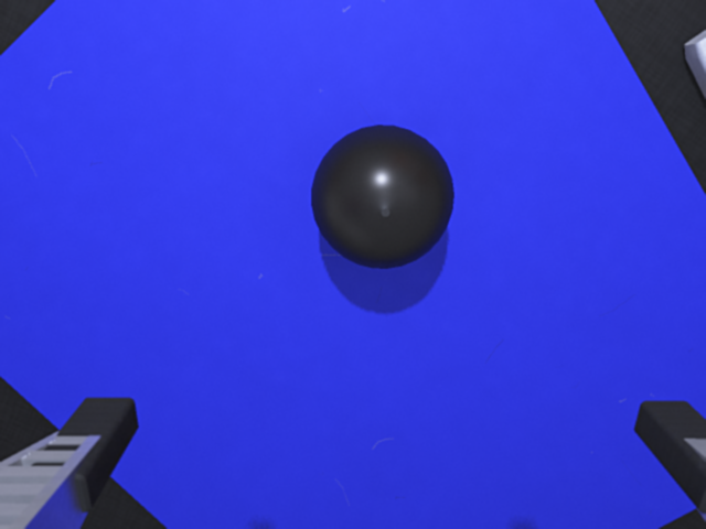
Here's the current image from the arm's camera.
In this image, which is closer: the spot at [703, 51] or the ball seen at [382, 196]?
ball seen at [382, 196]
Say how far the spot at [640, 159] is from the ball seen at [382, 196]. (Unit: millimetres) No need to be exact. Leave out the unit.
144
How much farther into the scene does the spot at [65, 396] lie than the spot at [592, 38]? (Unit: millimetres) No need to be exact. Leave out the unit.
61
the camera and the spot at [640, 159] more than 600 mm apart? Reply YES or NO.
NO.
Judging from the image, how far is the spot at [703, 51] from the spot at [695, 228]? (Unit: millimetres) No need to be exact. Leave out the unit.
86
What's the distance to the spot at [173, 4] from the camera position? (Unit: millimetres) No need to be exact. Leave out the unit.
234
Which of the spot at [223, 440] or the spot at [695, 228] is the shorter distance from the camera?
spot at [695, 228]
